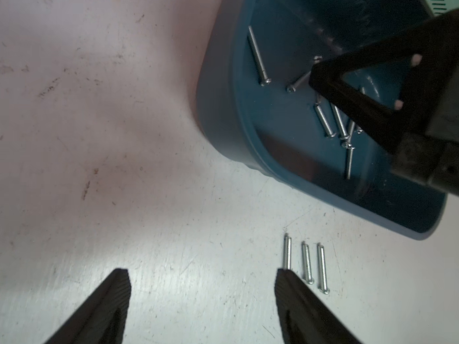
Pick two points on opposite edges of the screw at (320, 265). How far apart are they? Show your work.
Physical span: about 4.6 cm
Edges: (318, 243), (324, 293)
Span in the image = sqrt((324 - 318)^2 + (293 - 243)^2) = 50 px
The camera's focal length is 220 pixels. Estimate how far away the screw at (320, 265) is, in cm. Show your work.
Depth = focal length * physical span / span in the image = 220 * 4.6 / 50 = 20.2 cm
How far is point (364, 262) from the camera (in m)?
0.26
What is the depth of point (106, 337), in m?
0.08
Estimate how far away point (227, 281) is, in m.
0.17
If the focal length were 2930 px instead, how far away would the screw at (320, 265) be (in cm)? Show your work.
Depth = focal length * physical span / span in the image = 2930 * 4.6 / 50 = 269.6 cm
